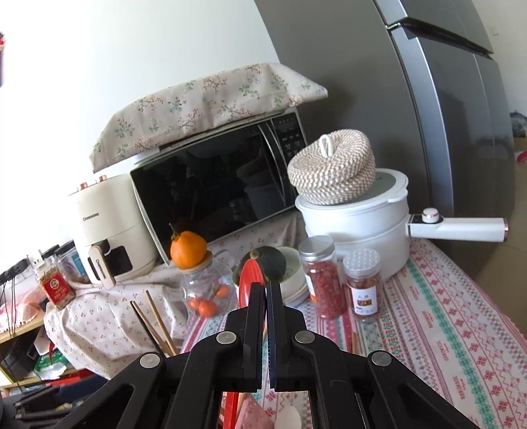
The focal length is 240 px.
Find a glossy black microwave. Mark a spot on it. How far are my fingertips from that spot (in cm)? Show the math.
Where the fingertips would meet: at (266, 288), depth ≈ 12.9 cm
Glossy black microwave: at (211, 183), depth ≈ 58.4 cm
Ahead = object depth − fingertip depth = 58.4 − 12.9 = 45.5 cm
Right of the fingertips ≈ -13.3 cm
Down from the fingertips ≈ -12.9 cm
Straight-line distance = √(ahead² + right² + down²) = √(45.5² + (-13.3)² + (-12.9)²) = 49.1 cm
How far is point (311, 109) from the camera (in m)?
0.701
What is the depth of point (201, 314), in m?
0.525
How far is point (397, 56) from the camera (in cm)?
41.1
